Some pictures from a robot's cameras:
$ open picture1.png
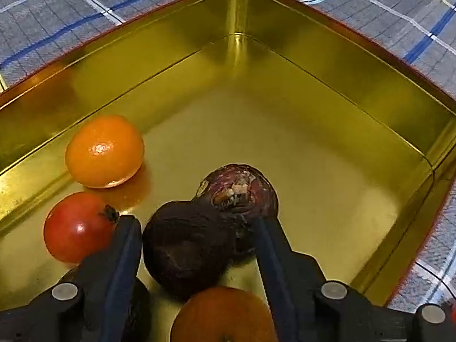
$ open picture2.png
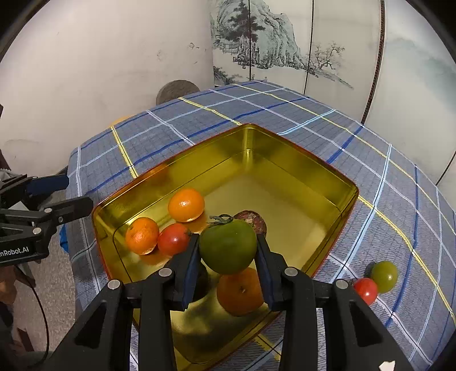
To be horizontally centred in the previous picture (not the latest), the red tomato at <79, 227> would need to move right.
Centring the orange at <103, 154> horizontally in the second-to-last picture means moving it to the right.
